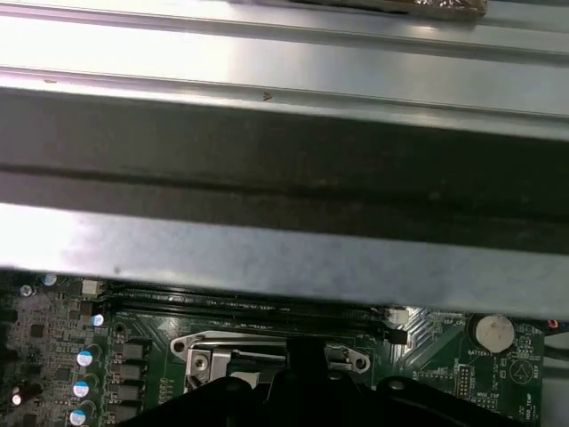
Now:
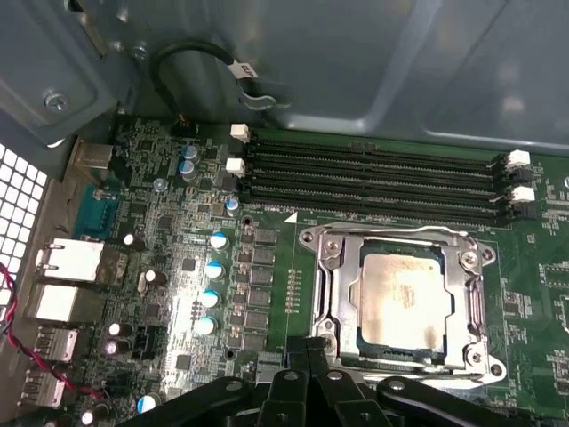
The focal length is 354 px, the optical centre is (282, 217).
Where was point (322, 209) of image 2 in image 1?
[195, 315]
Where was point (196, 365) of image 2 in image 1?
out of view
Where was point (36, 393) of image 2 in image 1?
out of view
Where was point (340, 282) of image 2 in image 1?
hidden
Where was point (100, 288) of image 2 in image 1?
out of view
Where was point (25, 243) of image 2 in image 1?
out of view
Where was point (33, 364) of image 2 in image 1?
out of view
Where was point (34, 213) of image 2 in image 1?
out of view
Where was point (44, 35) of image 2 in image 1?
out of view
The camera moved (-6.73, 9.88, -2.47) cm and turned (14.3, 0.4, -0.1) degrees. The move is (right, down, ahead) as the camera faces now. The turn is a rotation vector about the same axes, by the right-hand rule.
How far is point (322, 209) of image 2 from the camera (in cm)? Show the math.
Match in image 1: (195, 315)
Lens distortion: small
With the camera's turn undone = (195, 315) rotated by (-14.3, -0.4, 0.1) degrees = (182, 420)
Parallax in y = 420 - 209 = 211 px
Pixels from centre = 420 - 217 = 203 px
Depth = (focal length * move down - pixels from centre * move ahead) / parallax = (354 * 9.88 - 203 * (-2.47)) / 211 = (3497.52 - (-501.41)) / 211 = 3998.93 / 211 = 19.0 cm
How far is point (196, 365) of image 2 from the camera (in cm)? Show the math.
Match in image 1: out of view, so can't triangulate
Depth by eye ≈ 16.5 cm
